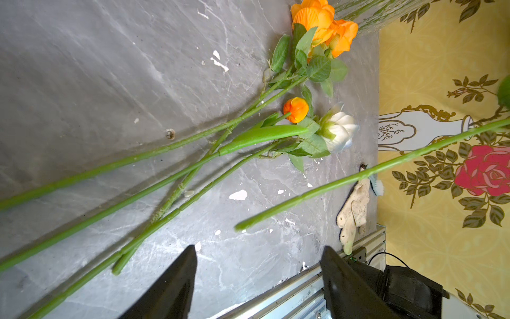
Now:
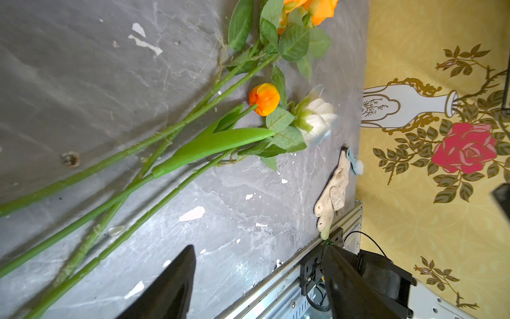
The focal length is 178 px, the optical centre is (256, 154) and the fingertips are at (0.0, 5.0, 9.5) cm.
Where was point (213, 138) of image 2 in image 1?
[261, 130]
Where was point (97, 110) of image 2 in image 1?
[188, 103]
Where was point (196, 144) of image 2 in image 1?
[249, 133]
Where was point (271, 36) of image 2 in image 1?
[303, 62]
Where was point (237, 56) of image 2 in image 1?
[276, 76]
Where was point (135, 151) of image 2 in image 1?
[208, 134]
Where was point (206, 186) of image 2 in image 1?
[249, 174]
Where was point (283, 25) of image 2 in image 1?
[310, 55]
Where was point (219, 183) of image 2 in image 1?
[258, 174]
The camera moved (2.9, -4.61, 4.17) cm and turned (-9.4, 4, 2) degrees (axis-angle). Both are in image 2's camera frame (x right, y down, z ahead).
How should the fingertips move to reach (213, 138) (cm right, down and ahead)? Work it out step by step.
Same point in image 1: (261, 130)
Lens distortion: small
With the camera's turn undone = (261, 130) rotated by (9.4, -4, -2) degrees = (247, 99)
Shift in y = 99 - 138 = -39 px
Pixels from centre = 99 - 154 = -55 px
Depth = (focal length · move down - pixels from centre · move ahead) / shift = (178 · (-4.61) - (-55) · 4.17) / (-39) = (-820.58 - (-229.35)) / (-39) = -591.23 / (-39) = 15.2 cm
Right of the camera = (x - centre x) · depth / focal length = (213 - 256) · 15.2 / 178 = -3.7 cm
Down from the camera = (y - centre y) · depth / focal length = (138 - 154) · 15.2 / 178 = -1.4 cm
Offset = (right, down, depth) - fingertips = (-3.7, -1.4, 15.2) - (0.0, 5.0, 9.5) = (-3.7, -6.4, 5.7) cm
Is that point where the fingertips would close? no
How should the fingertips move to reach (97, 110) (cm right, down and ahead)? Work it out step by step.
Same point in image 1: (188, 103)
Lens distortion: small
With the camera's turn undone = (188, 103) rotated by (9.4, -4, -2) degrees = (166, 70)
Shift in x = 166 - 97 = 69 px
Pixels from centre = 166 - 256 = -90 px
Depth = (focal length · move right - pixels from centre · move ahead) / shift = (178 · 2.9 - (-90) · 4.17) / 69 = (516.2 - (-375.3)) / 69 = 891.5 / 69 = 12.9 cm
Right of the camera ≈ -11.5 cm
Down from the camera ≈ -3.0 cm
Offset = (right, down, depth) - fingertips = (-11.5, -3.0, 12.9) - (0.0, 5.0, 9.5) = (-11.5, -8.0, 3.4) cm
Is that point where the fingertips would close? no
